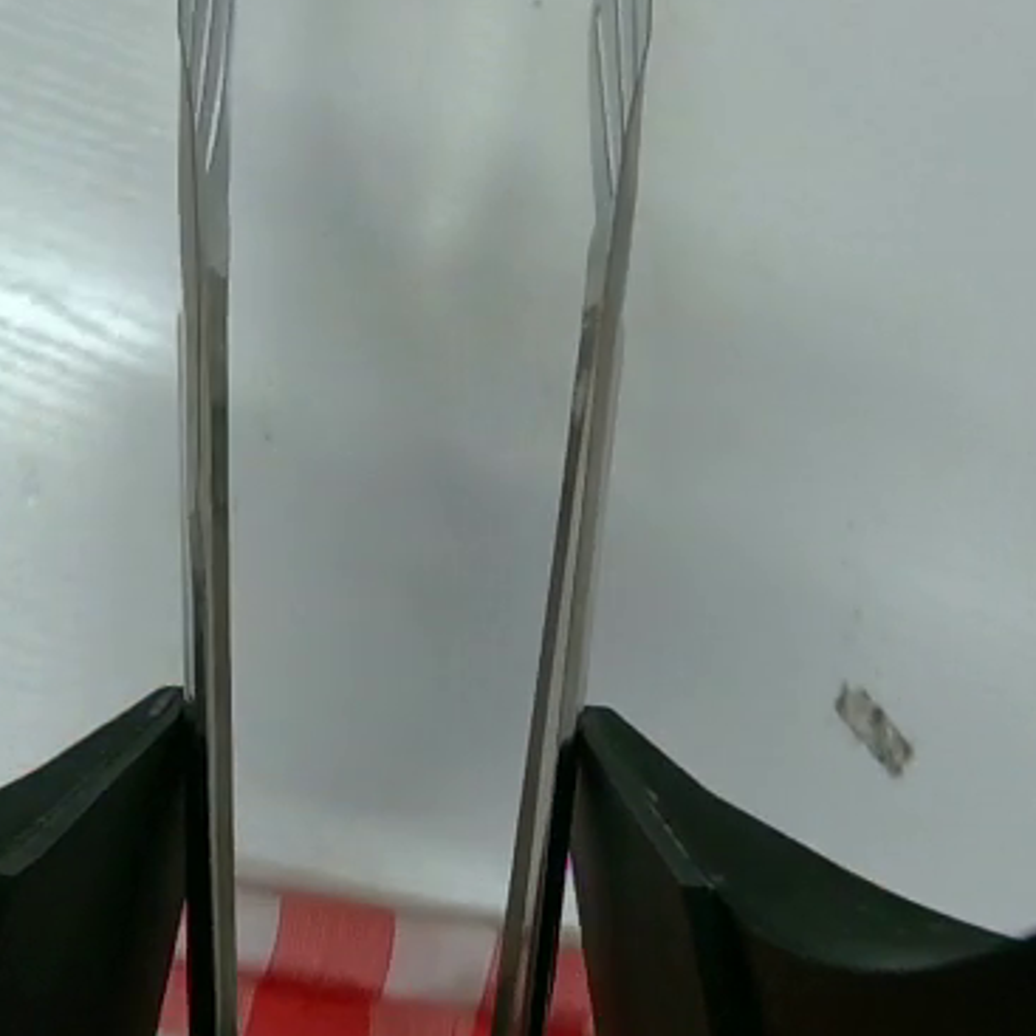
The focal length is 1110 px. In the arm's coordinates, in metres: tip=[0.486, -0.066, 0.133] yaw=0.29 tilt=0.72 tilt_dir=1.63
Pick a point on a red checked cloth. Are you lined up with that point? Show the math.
Red checked cloth: at (362, 997)
Going straight down, the gripper lands at: (304, 579)
Gap right in the picture ≈ 0.012 m
Gap up in the picture ≈ -0.100 m
Picture right, in the arm's axes = (cos(yaw), sin(yaw)) = (cos(0.29), sin(0.29)) = (0.958, 0.286)
Picture up, in the arm's axes = (-sin(yaw), cos(yaw)) = (-0.286, 0.958)
Move = gap right * picture right + gap up * picture up = 0.012 * (0.958, 0.286) + (-0.100) * (-0.286, 0.958) = (0.040, -0.092) m
Goal = tip + move = (0.486, -0.066) + (0.040, -0.092) = (0.526, -0.158) m
Distance to move = sqrt(0.040^2 + (-0.092)^2) = 0.100 m
Lined up (within 0.02 m)? 0.100 >= 0.02, so no
